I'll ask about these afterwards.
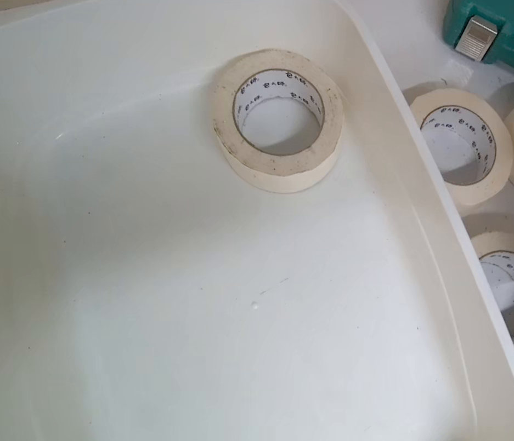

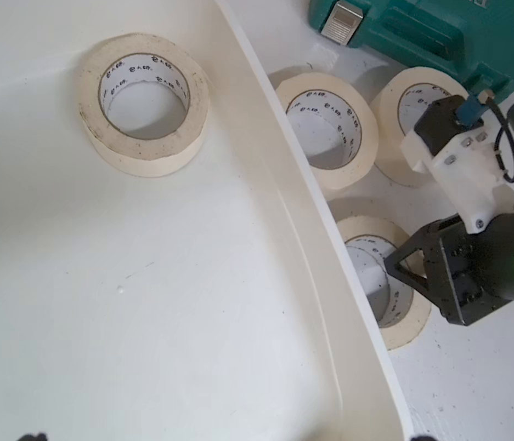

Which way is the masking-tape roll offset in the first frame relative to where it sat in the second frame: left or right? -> right
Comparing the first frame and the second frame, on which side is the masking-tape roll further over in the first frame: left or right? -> right
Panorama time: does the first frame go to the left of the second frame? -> yes
